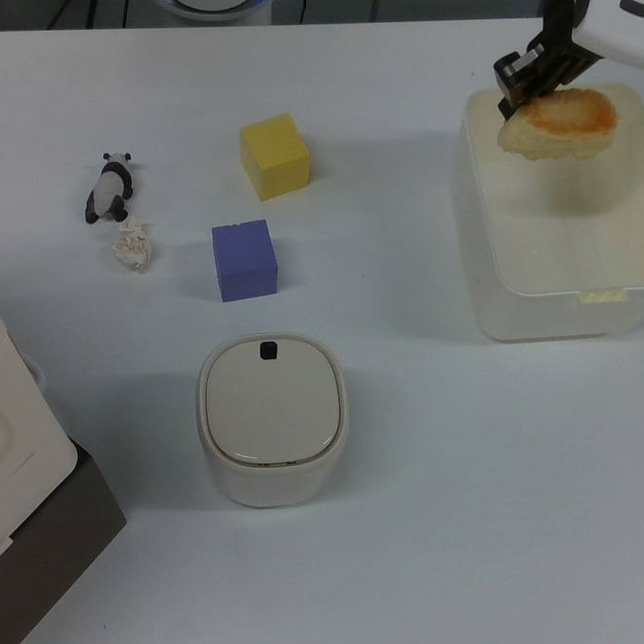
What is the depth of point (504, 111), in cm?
82.0
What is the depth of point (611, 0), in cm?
61.4
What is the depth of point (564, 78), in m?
0.773
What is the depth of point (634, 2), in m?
0.616
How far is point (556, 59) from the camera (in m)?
0.734
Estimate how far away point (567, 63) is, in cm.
73.3
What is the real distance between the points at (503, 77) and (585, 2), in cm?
12.3
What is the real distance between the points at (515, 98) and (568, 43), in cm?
8.0
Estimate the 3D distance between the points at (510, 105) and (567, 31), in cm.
12.2
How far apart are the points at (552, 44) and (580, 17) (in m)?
0.085
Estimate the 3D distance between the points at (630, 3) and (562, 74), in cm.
15.6
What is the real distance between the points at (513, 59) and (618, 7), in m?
0.135
